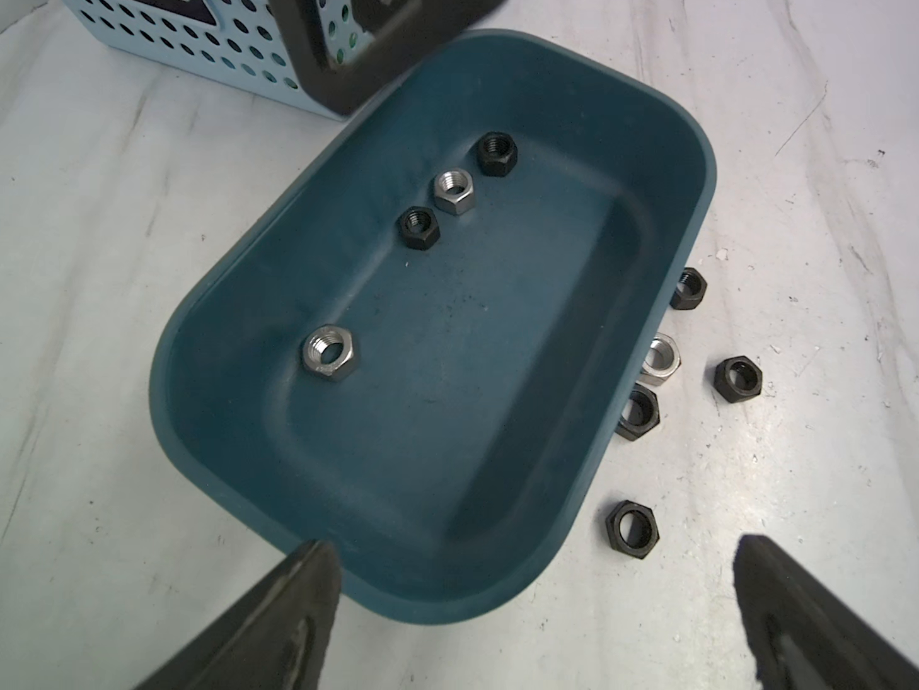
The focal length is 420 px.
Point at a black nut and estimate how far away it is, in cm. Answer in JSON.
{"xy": [736, 376], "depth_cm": 22.8}
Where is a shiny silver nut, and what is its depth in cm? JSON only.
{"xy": [660, 362], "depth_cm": 22.8}
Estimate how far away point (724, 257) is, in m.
0.26
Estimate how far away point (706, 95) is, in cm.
31.1
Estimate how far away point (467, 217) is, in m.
0.25
